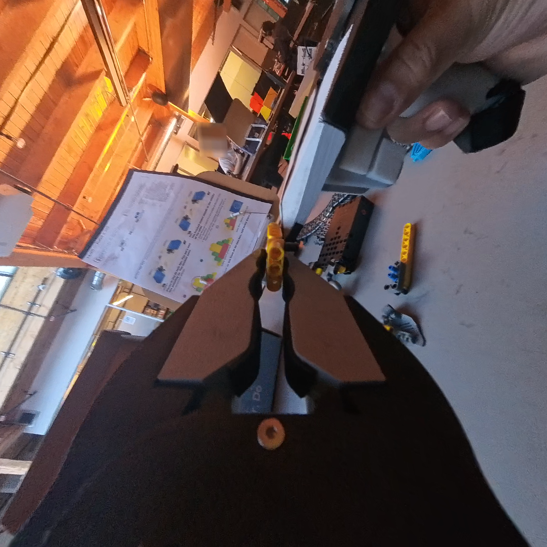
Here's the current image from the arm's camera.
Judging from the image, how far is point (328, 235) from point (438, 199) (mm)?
145
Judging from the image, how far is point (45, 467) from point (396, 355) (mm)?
649
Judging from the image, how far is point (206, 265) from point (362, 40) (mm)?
466
